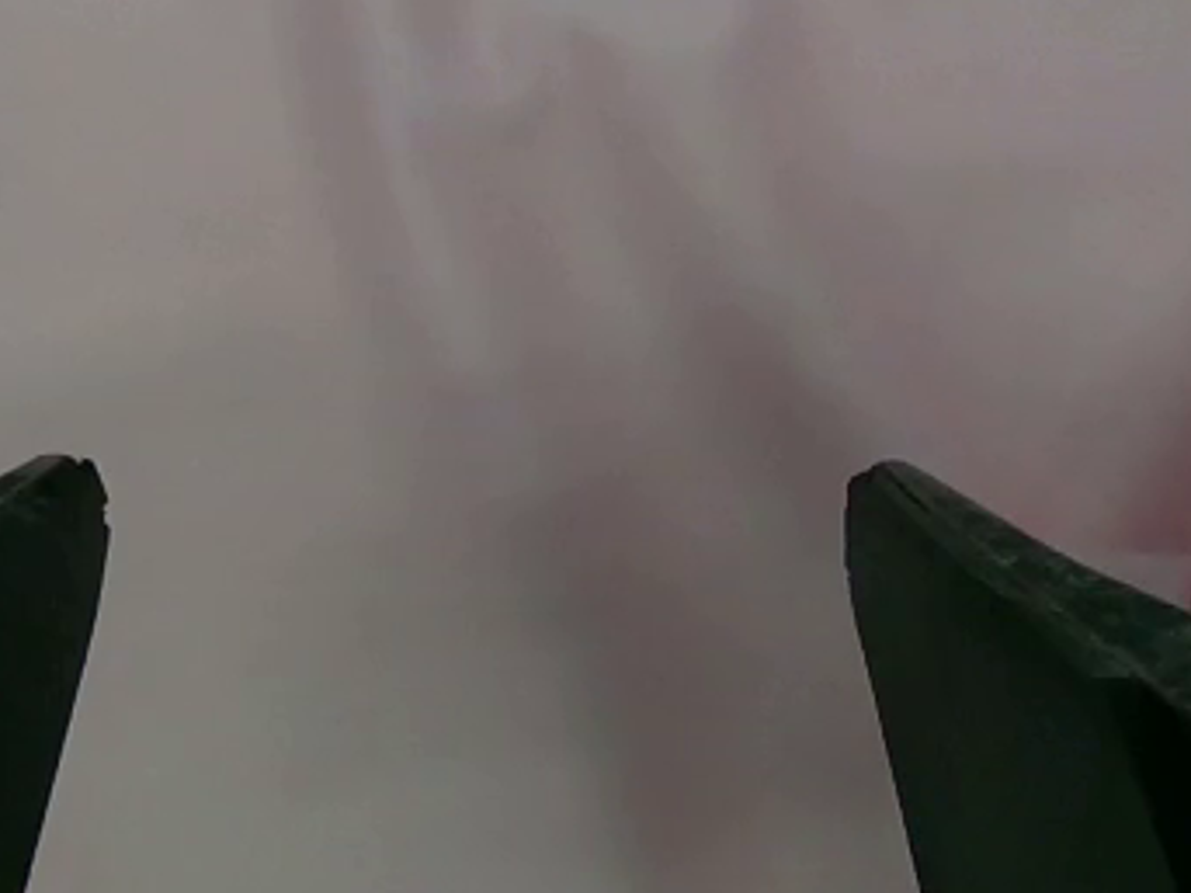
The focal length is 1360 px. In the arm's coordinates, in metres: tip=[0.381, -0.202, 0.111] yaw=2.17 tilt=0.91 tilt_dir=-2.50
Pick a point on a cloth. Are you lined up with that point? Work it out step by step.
Cloth: pixel (473, 29)
Going straight down, the gripper lands at: (522, 439)
Gap right in the image ~ -0.008 m
Gap up in the image ~ 0.071 m
Image right, in the arm's axes = (cos(yaw), sin(yaw)) = (cos(2.17), sin(2.17)) = (-0.564, 0.826)
Image up, in the arm's axes = (-sin(yaw), cos(yaw)) = (-0.826, -0.564)
Move = gap right * image right + gap up * image up = -0.008 * (-0.564, 0.826) + 0.071 * (-0.826, -0.564) = (-0.054, -0.047) m
Goal = tip + move = (0.381, -0.202) + (-0.054, -0.047) = (0.327, -0.249) m
Distance to move = sqrt((-0.054)**2 + (-0.047)**2) = 0.072 m
Lined up (within 0.02 m)? 0.072 >= 0.02, so no
